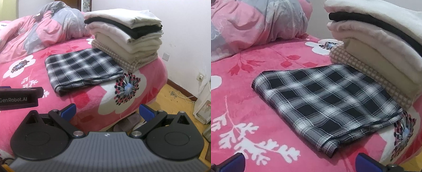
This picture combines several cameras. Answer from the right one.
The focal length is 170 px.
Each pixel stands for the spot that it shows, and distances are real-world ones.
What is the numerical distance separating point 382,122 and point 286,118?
191 millimetres

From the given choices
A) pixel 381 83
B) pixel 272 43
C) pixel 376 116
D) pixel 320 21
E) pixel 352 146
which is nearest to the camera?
pixel 352 146

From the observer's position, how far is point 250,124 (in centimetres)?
29.7

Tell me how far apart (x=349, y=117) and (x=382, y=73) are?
0.562 feet

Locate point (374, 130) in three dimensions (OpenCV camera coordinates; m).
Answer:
(0.113, 0.081, 0.308)

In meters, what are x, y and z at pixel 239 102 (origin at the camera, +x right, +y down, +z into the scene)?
(-0.169, 0.033, 0.346)

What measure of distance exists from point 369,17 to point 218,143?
0.39 metres

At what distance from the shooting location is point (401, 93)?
37.8cm

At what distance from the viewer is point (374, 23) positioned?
339 millimetres

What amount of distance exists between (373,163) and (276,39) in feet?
2.44

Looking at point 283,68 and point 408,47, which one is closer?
point 408,47

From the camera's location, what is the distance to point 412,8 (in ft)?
3.33

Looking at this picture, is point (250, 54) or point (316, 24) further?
point (316, 24)

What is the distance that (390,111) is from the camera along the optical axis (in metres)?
0.35

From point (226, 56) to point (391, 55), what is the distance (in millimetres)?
548

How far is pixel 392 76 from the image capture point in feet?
1.24

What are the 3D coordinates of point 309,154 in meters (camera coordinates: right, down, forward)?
(-0.011, 0.108, 0.257)

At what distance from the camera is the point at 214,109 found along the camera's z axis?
1.045 ft

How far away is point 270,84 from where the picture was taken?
380 millimetres

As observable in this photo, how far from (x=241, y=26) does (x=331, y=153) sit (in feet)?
1.89

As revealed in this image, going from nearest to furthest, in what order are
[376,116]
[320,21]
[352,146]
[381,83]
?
[352,146] → [376,116] → [381,83] → [320,21]

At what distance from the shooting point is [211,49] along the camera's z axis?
529 mm

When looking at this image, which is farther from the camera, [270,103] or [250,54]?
[250,54]
